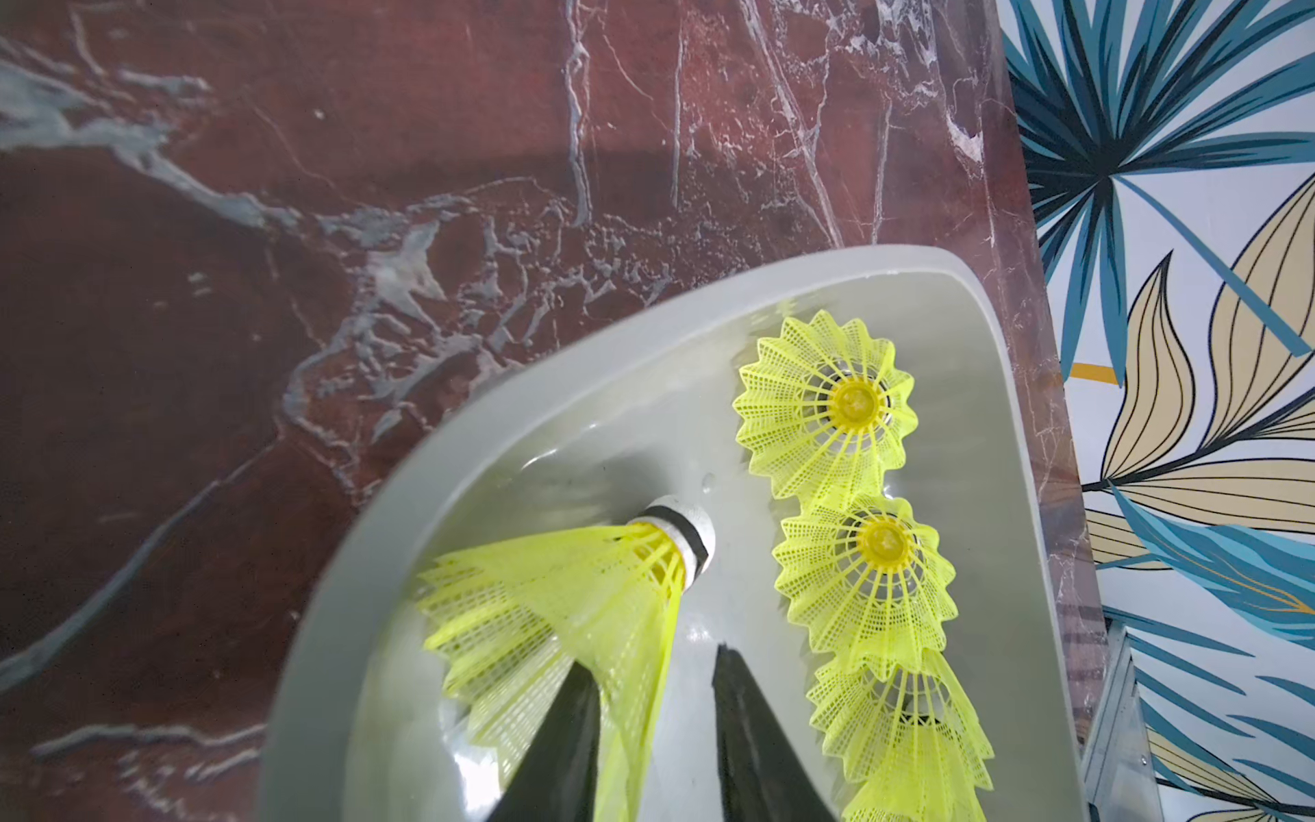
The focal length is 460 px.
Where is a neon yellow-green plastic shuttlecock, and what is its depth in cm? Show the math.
Location: (824, 409)
Edge pixels: (806, 324), (844, 498)
Size in pixels = sqrt((844 - 806)**2 + (498 - 324)**2) = 178 px
Physical size ~ 6.2 cm
Distance = focal length * physical size / size in pixels = 460 * 6.2 / 178 = 16.0 cm
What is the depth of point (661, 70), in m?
0.174
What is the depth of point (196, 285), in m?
0.097
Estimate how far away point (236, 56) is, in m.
0.103
